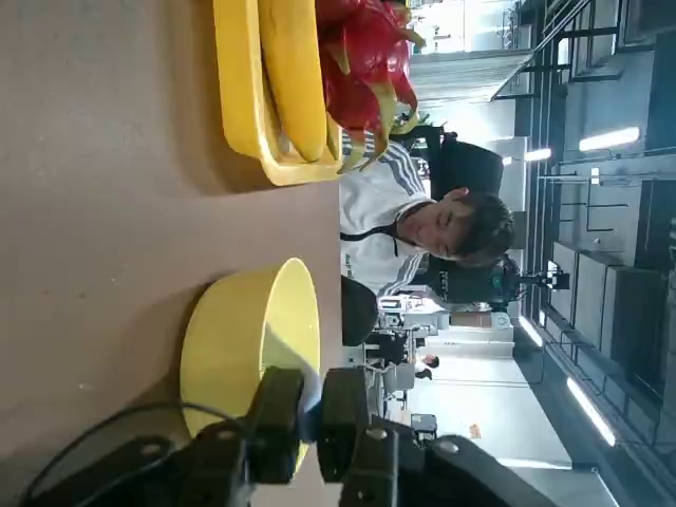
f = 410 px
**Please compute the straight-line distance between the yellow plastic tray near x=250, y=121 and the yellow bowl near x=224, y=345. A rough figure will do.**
0.12 m.

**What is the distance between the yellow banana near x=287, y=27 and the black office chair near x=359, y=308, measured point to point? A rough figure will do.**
0.52 m.

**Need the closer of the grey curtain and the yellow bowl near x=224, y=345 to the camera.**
The yellow bowl.

